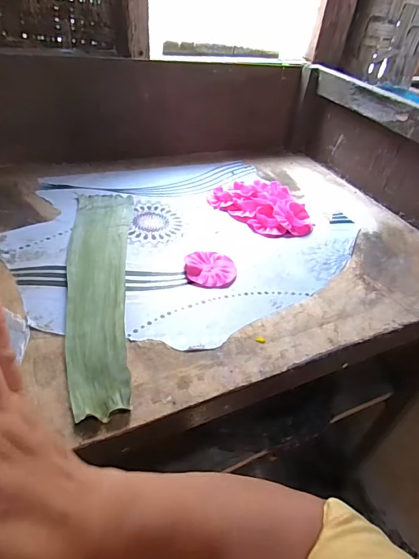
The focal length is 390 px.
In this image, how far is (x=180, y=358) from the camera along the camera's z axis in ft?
1.351

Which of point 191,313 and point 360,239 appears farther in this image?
point 360,239

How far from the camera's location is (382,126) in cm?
69.2

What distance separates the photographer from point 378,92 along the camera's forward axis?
0.676 metres

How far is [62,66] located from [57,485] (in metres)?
0.687

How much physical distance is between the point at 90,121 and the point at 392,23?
0.678 meters

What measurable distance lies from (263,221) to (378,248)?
7.53 inches

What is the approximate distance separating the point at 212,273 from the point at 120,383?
0.663ft

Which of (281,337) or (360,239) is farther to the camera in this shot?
(360,239)

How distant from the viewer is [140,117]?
77.0cm

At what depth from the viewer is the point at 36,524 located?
0.153 m

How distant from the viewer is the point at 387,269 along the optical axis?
58.1 cm

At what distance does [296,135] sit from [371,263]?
410 mm

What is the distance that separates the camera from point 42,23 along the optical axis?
724mm

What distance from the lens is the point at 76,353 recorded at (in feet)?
1.301

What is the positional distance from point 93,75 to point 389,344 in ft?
2.156

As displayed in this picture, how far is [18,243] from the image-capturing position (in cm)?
52.1

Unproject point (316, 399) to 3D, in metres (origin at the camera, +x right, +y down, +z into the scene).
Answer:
(0.181, 0.203, 0.662)

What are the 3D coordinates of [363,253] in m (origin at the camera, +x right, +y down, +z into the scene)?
(0.242, -0.042, 0.607)

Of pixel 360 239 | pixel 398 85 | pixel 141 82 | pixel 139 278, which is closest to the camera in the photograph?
pixel 139 278

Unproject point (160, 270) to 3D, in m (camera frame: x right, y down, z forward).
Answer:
(-0.066, -0.013, 0.517)

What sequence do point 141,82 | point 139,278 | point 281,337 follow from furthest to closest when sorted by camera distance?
1. point 141,82
2. point 139,278
3. point 281,337

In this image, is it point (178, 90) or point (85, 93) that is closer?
point (85, 93)
